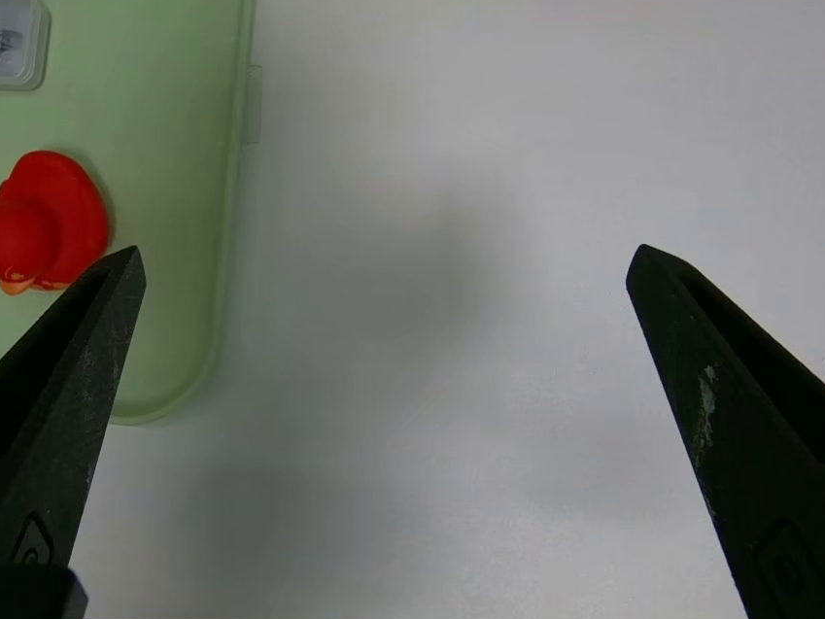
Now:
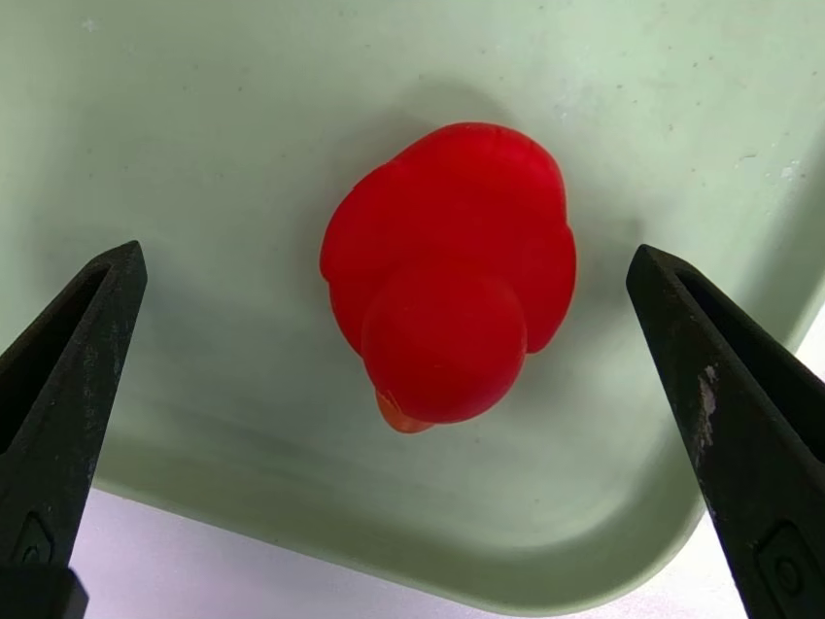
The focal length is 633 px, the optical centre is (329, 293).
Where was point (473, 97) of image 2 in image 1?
[64, 151]
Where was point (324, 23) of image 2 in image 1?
out of view
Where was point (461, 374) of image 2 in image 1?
[8, 245]
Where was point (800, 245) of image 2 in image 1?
[237, 174]
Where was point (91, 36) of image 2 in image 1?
out of view
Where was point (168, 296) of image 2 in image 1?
out of view
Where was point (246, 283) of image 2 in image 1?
out of view
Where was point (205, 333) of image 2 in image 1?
out of view
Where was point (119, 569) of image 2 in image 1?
out of view
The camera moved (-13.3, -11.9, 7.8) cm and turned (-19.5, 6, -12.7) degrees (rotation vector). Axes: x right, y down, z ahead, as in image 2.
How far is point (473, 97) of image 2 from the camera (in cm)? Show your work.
Same point in image 1: (64, 151)
Lens distortion: small
Corrected for the turn = (64, 151) rotated by (19.5, -6, 12.7) degrees = (1, -201)
Shift in x = 1 − 473 = -472 px
Pixels from centre = 1 − 329 = -328 px
Depth = (focal length × move right − pixels from centre × move ahead) / shift = (633 × (-13.3) − (-328) × 7.8) / (-472) = (-8418.9 − (-2558.4)) / (-472) = -5860.5 / (-472) = 12.4 cm
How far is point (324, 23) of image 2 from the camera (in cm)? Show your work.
Same point in image 1: out of view, so can't triangulate
Estimated depth ≈ 12.1 cm
